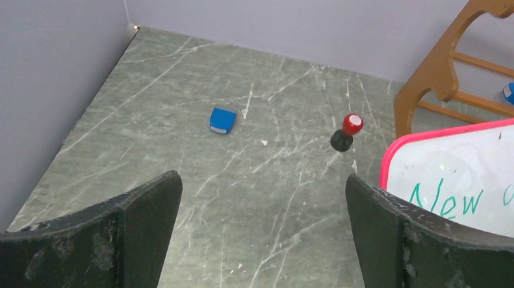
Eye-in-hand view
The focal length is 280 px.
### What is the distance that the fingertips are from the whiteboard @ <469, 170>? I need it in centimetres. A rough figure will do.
24 centimeters

